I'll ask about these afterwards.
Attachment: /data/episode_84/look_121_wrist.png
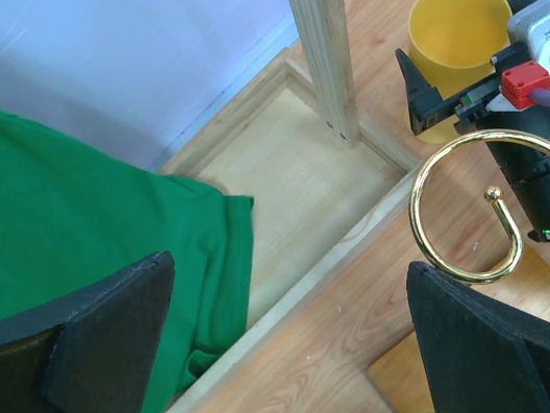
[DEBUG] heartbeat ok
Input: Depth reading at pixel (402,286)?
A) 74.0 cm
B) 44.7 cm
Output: B
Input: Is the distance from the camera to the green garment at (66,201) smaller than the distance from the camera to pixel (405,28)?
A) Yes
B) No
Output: A
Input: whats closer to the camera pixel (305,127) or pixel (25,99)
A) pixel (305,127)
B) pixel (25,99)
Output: B
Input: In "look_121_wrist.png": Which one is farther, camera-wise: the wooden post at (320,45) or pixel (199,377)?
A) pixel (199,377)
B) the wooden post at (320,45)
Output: A
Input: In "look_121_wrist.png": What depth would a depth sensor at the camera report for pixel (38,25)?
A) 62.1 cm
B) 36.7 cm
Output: B
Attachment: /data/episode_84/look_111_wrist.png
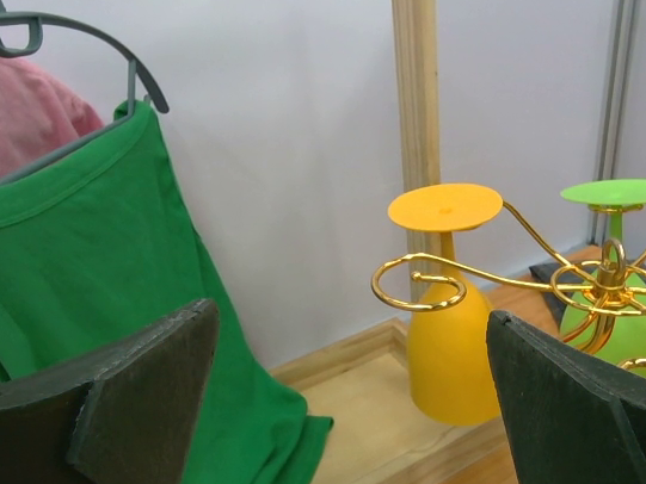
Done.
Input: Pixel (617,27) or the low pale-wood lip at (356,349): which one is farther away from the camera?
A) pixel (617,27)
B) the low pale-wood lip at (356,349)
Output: A
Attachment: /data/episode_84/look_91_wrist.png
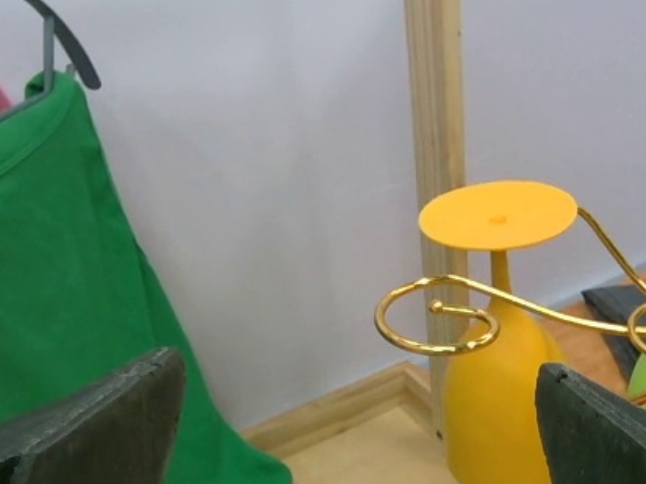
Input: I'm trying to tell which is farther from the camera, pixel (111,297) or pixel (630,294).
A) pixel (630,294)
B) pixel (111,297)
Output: A
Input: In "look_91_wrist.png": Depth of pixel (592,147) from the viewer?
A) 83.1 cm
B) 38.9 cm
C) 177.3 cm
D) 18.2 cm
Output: A
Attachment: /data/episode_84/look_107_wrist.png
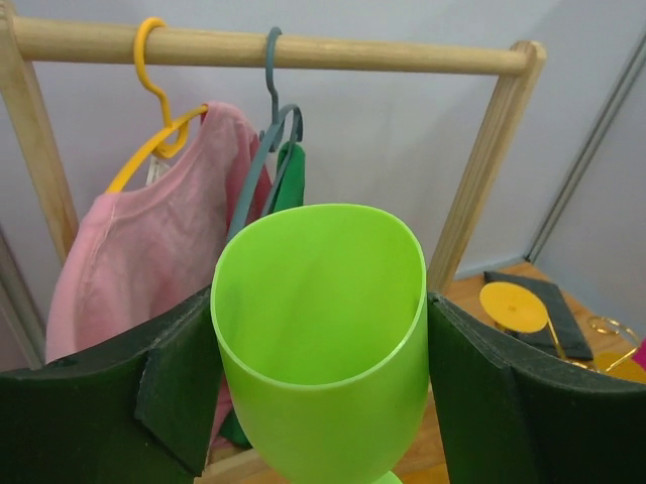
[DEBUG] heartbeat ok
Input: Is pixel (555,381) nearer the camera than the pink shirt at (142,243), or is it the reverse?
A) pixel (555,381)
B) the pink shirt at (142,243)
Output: A
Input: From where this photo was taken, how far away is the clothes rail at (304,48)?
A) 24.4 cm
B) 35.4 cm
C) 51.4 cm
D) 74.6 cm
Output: B
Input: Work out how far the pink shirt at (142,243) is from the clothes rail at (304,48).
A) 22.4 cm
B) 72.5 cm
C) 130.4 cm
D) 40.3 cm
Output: A
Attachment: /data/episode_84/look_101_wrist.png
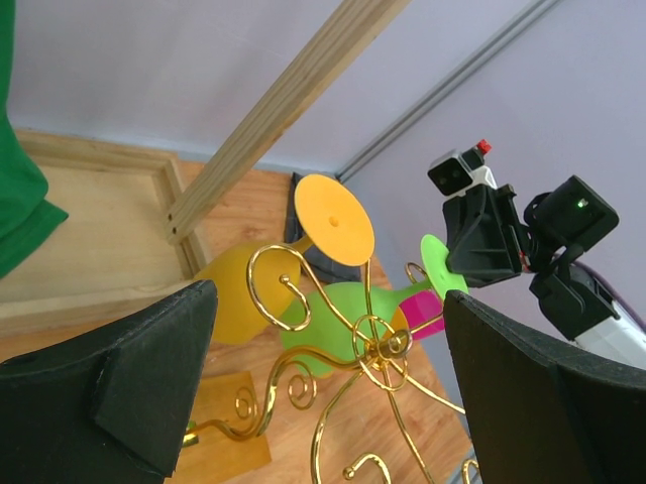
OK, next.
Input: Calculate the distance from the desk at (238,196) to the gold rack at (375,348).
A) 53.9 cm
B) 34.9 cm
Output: A
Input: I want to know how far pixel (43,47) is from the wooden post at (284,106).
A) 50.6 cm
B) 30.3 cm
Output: B
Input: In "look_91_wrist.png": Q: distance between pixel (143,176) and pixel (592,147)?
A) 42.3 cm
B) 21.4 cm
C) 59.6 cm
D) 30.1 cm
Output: C
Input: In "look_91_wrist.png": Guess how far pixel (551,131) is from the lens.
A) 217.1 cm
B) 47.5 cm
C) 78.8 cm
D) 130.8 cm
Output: C
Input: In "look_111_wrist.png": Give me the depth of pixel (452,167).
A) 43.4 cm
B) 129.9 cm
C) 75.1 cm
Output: C
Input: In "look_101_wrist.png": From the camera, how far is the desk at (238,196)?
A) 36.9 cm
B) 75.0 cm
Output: B
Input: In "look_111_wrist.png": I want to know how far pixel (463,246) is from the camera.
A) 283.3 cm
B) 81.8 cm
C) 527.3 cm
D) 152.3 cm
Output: B
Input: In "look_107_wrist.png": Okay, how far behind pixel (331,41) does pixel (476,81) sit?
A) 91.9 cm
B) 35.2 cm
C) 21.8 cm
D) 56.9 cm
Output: B
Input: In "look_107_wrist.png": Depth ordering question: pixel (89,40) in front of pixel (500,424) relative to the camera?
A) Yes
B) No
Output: B
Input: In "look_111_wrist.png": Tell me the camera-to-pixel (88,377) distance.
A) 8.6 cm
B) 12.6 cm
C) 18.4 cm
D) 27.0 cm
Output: A
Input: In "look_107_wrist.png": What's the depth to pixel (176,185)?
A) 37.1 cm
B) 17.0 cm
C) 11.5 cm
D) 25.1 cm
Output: A
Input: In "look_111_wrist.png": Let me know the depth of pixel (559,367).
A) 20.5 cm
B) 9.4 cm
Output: B
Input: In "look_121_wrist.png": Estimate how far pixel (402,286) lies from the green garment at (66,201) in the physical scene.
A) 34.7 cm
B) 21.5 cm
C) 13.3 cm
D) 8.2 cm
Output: A
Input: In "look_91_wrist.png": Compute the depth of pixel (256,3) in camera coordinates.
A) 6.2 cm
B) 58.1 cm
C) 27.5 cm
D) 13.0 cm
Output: B
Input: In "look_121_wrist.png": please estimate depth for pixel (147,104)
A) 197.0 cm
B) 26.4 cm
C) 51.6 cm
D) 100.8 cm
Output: C
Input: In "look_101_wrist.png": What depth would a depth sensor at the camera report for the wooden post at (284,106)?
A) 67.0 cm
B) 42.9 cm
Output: B
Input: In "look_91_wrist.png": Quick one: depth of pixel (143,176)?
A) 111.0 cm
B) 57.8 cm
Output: B
